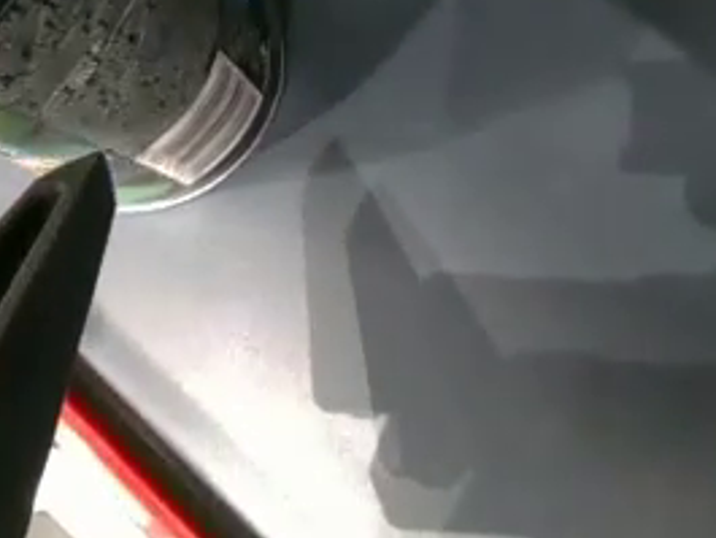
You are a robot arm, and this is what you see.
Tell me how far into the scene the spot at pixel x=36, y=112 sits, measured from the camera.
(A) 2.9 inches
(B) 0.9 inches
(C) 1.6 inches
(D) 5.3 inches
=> D
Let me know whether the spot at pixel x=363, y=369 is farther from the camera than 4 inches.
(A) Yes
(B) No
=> A
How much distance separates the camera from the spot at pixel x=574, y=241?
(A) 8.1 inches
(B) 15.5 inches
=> A
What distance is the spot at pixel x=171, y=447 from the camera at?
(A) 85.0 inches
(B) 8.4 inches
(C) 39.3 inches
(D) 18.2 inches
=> B
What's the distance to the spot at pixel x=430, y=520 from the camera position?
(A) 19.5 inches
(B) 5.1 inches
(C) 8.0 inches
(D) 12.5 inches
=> C
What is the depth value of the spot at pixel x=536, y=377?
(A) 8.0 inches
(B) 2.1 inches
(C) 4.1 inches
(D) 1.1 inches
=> A
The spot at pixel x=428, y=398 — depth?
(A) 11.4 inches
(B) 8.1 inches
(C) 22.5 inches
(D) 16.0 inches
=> B
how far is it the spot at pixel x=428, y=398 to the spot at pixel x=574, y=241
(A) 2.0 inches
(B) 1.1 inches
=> A
